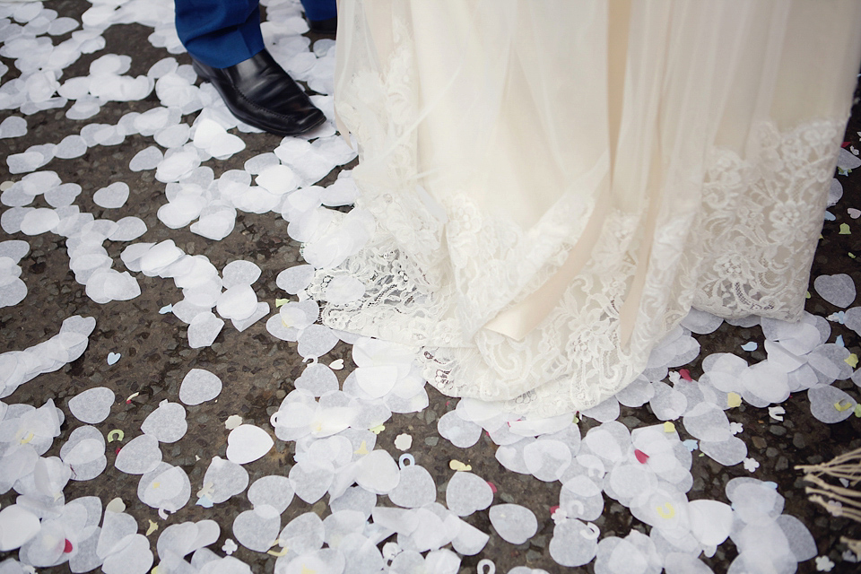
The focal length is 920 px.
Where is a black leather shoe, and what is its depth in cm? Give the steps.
Position in the image: (263, 94)
Edge pixels: (191, 58), (318, 125)
Size in the image = √((318 - 191)² + (125 - 58)²) = 144 px
Actual size ≈ 24.0 cm
Distance = focal length × actual size / size in the image = 920 × 24.0 / 144 = 153.3 cm
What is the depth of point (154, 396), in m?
1.234
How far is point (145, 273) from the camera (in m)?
1.364
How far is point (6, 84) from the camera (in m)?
1.676
